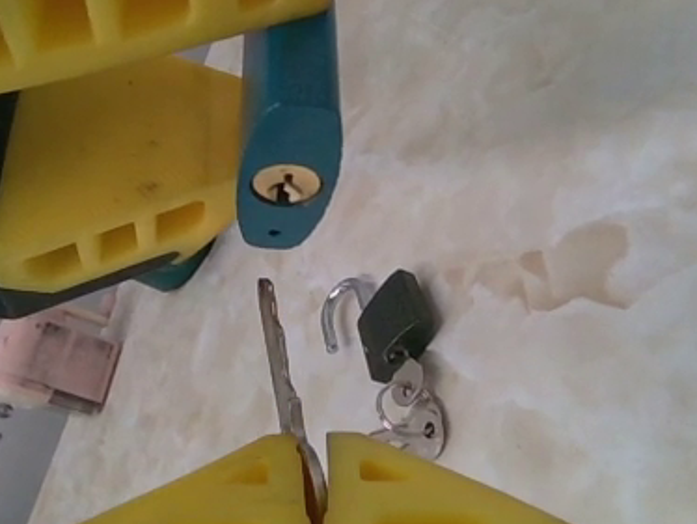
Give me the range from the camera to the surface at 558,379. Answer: about 8.4 inches
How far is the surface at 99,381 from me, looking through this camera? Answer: about 22.0 inches
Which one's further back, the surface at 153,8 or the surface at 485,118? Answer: the surface at 485,118
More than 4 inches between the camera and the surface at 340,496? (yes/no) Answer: no
